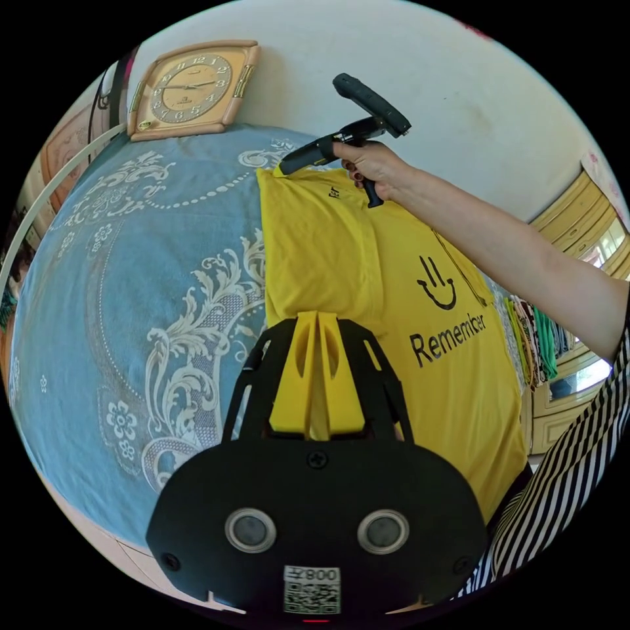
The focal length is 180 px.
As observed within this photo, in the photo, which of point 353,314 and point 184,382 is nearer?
point 184,382

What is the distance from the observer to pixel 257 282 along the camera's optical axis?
192 millimetres

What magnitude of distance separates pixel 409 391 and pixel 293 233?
0.251 meters

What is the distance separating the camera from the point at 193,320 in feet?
0.513

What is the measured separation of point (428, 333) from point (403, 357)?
0.256ft

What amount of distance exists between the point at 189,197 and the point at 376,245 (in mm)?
315

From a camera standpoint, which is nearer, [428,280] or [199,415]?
[199,415]

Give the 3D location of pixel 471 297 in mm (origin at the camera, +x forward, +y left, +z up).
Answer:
(360, -386, 54)

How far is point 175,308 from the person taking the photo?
15.3 centimetres

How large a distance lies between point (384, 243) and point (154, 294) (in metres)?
0.348

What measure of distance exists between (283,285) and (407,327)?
0.587 feet

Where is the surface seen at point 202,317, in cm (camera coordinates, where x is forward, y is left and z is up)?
(16.1, 11.3, 0.2)

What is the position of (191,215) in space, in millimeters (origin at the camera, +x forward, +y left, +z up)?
(196, 175, 145)

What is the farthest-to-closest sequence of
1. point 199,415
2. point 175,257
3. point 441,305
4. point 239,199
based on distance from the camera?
1. point 441,305
2. point 239,199
3. point 175,257
4. point 199,415

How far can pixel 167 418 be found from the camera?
114 millimetres

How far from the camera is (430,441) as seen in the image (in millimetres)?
187

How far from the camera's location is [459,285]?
356mm

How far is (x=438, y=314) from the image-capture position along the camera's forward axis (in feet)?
0.934

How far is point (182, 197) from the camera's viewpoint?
0.201m

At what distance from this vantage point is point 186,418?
12.1cm

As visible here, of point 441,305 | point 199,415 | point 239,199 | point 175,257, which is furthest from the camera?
point 441,305

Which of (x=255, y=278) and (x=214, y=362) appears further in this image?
(x=255, y=278)

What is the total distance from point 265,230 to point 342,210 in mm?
153
